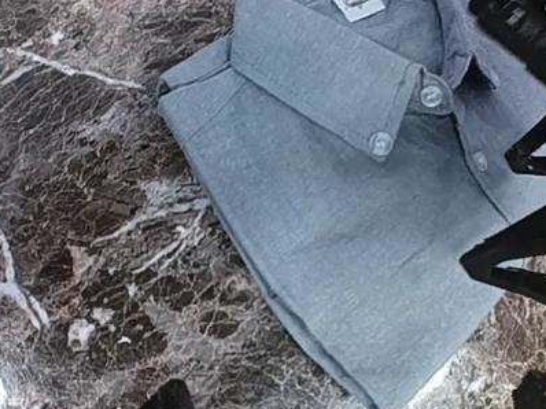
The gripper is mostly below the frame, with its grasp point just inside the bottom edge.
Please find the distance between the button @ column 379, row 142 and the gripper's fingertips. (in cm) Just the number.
15.5
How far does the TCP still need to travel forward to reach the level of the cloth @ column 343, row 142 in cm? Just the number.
16.6
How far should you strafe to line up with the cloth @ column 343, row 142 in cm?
left 0.4
